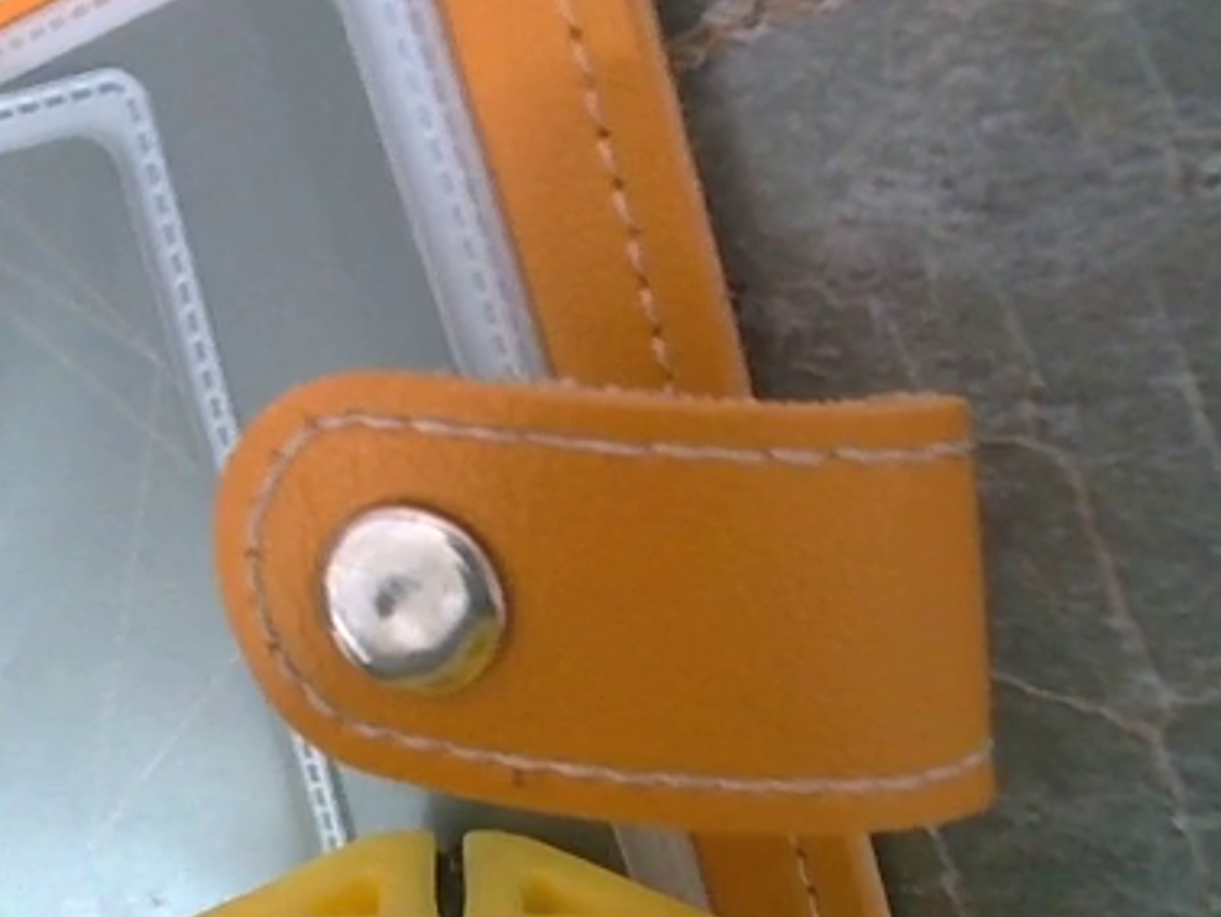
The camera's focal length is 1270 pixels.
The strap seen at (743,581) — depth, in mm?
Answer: 60
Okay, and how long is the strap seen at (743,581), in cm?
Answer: 3.9
